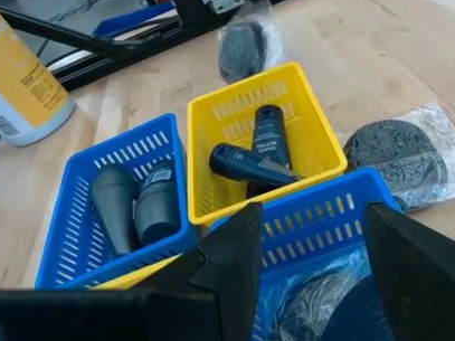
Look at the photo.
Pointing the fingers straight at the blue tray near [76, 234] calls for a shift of 6.9 inches to the left and 4.3 inches down.
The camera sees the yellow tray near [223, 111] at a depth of 13.9 inches.
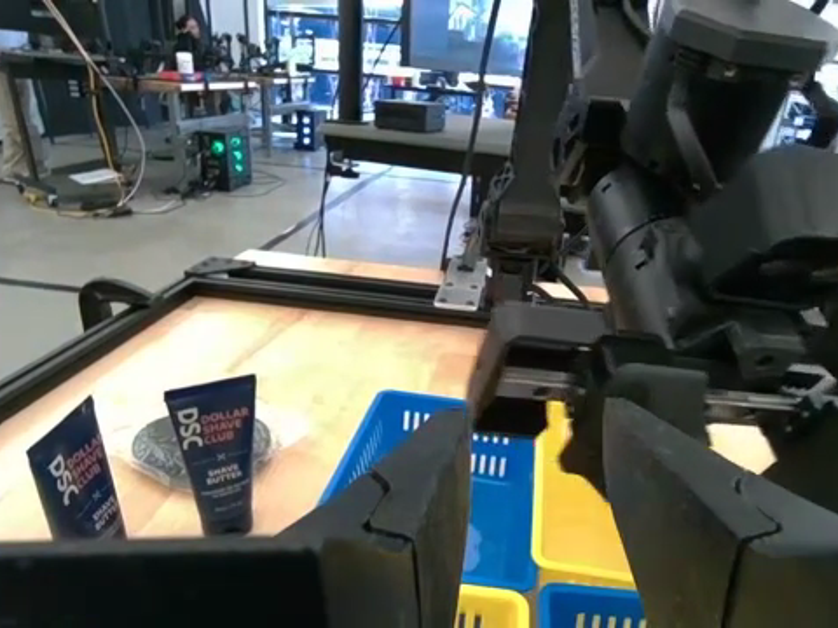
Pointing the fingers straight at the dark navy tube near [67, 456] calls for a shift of 8.0 inches to the left and 3.7 inches down.
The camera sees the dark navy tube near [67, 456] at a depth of 10.3 inches.
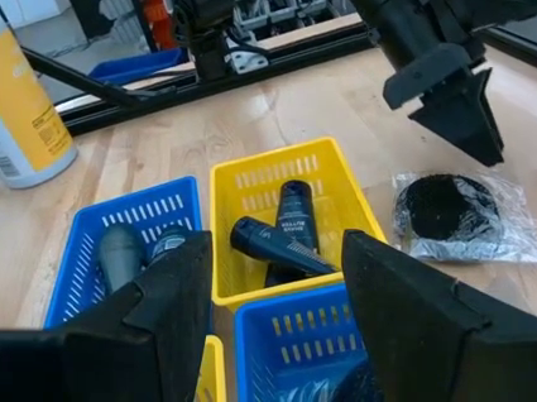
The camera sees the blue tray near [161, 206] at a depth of 14.6 inches.
